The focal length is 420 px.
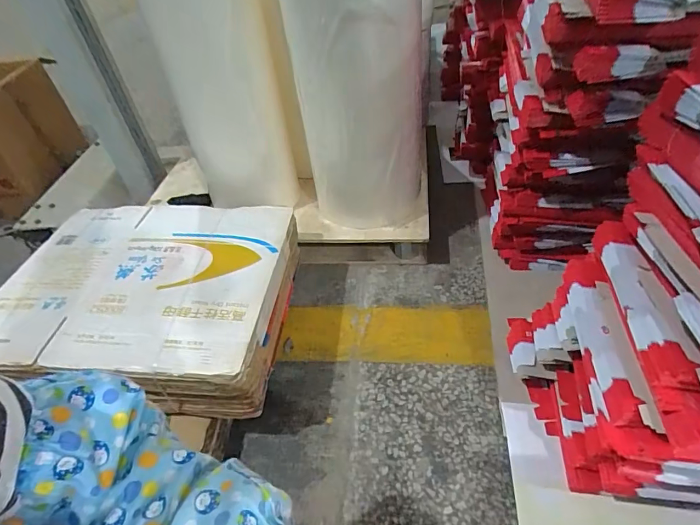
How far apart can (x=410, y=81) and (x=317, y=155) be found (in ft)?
1.045

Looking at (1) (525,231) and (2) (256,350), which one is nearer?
(2) (256,350)

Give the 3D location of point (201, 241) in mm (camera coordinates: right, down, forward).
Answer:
(-295, -42, 852)

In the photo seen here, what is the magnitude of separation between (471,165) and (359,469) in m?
0.976

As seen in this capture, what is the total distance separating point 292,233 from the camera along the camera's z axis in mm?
927

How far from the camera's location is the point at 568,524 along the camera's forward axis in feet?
2.168

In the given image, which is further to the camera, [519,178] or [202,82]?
[202,82]

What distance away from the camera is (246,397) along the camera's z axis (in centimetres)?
69.6

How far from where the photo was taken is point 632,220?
57.6 cm

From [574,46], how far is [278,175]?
71.6 centimetres

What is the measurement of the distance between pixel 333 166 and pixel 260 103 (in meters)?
0.228

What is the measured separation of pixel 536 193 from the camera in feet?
2.868

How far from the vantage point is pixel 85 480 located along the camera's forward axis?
0.286 metres

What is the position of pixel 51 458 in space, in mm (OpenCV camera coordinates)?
(-189, 124, 274)

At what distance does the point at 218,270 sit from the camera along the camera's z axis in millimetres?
806

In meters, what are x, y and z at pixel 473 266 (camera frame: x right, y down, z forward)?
(0.306, 0.009, 1.042)

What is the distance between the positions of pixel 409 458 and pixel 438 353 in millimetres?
226

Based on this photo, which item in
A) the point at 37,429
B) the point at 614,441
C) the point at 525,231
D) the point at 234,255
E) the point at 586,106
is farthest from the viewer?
the point at 525,231

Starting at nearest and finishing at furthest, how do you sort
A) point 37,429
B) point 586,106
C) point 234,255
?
point 37,429, point 586,106, point 234,255

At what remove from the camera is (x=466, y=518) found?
0.679m

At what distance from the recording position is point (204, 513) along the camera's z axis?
11.81 inches

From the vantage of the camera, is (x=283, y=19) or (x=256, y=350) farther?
(x=283, y=19)

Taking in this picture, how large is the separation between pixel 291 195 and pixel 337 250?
0.192 meters
